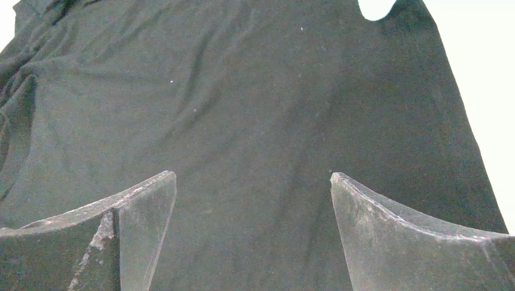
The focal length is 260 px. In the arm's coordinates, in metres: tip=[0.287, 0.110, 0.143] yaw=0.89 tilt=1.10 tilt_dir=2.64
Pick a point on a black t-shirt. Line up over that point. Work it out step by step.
Black t-shirt: pixel (256, 95)
Spot straight below the gripper: (301, 186)
Offset right in the image: about -0.049 m
Offset up in the image: about 0.105 m
Image right, in the arm's axes = (cos(yaw), sin(yaw)) = (cos(0.89), sin(0.89)) = (0.629, 0.777)
Image up, in the arm's axes = (-sin(yaw), cos(yaw)) = (-0.777, 0.629)
Move = offset right * image right + offset up * image up = -0.049 * (0.629, 0.777) + 0.105 * (-0.777, 0.629) = (-0.112, 0.028) m
New position = tip + move = (0.287, 0.110) + (-0.112, 0.028) = (0.175, 0.138) m
Length of the move = sqrt((-0.112)^2 + 0.028^2) = 0.115 m
Lined up to begin with (within 0.02 m)? 0.115 >= 0.02, so no
